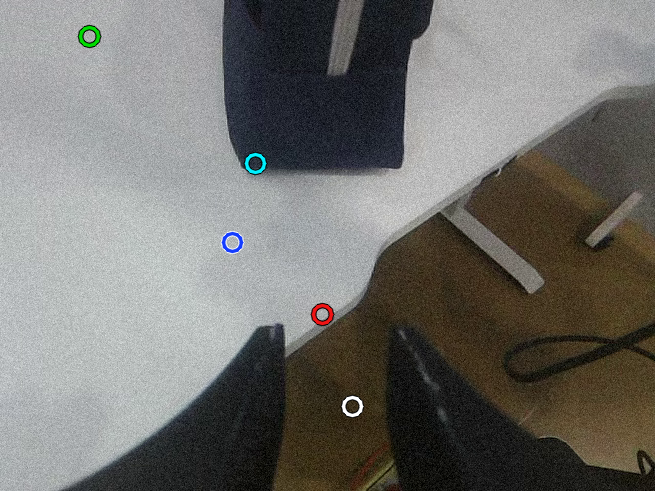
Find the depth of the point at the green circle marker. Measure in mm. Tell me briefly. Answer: About 525 millimetres from the camera.
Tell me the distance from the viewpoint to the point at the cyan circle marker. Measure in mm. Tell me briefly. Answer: The camera is 403 millimetres from the point at the cyan circle marker.
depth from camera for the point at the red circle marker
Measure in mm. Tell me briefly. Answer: Its depth is about 357 millimetres.
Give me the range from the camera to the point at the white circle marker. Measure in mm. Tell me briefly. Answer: Depth: 1049 millimetres.
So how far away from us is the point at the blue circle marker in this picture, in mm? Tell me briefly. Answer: 387 millimetres from the camera.
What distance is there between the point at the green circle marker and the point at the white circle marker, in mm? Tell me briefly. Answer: Approximately 828 millimetres.
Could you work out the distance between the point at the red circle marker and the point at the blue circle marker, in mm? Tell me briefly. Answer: About 91 millimetres apart.
